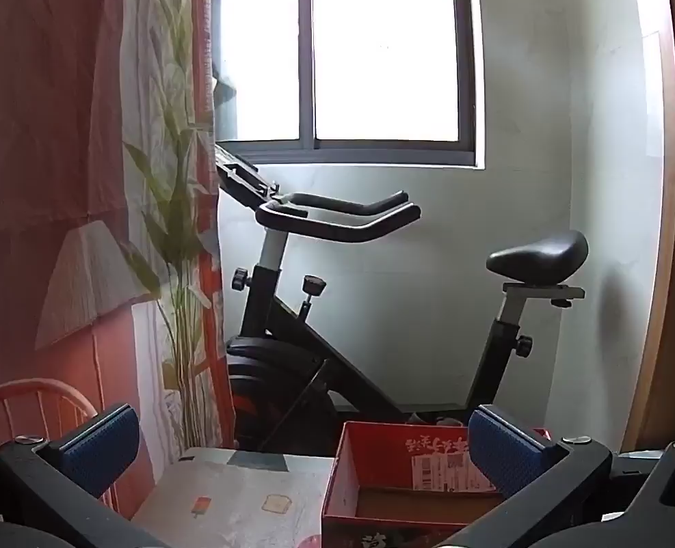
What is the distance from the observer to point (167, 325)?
2.703 ft

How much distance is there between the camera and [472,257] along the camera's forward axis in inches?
57.00

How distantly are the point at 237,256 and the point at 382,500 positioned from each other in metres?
0.93

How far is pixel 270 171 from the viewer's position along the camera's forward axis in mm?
1477

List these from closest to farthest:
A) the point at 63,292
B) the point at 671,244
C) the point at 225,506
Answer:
1. the point at 63,292
2. the point at 225,506
3. the point at 671,244

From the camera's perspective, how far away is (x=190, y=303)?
90.4 centimetres

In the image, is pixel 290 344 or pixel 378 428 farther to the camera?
pixel 290 344

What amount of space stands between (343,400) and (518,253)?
57.3cm

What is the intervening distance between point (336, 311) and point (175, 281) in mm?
729

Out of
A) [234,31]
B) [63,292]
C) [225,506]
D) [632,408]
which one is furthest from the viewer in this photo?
[234,31]

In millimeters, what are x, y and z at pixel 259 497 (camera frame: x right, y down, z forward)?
(-120, 352, 748)

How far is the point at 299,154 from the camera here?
1549 millimetres

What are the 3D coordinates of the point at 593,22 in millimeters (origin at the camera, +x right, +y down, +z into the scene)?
(680, -658, 1101)

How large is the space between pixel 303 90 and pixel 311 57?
0.365 ft

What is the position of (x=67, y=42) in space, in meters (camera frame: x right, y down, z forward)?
(-0.302, -0.268, 0.481)

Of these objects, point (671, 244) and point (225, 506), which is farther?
point (671, 244)

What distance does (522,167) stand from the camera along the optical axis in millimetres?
1384

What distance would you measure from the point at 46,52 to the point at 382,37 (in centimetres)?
124.4

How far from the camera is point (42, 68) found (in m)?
0.45

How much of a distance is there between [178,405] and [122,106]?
52.2 centimetres

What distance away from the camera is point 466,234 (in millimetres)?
1437

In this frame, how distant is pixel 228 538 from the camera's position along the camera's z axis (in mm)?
646

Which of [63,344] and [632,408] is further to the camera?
[632,408]
